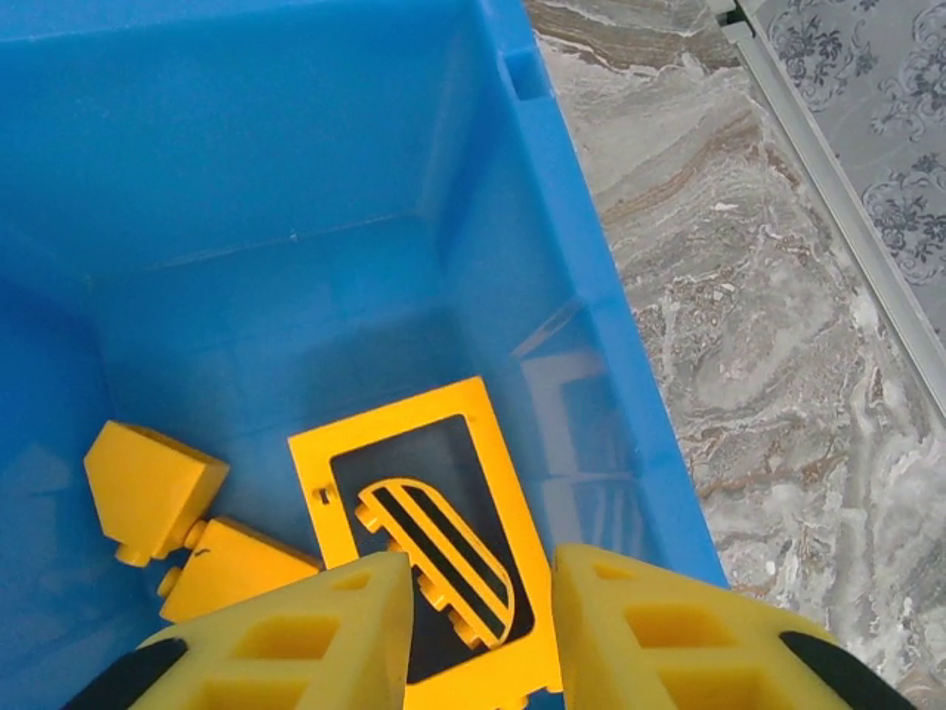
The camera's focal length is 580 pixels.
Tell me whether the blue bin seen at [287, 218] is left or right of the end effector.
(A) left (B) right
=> A
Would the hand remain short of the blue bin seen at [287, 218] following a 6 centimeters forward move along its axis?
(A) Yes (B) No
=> A
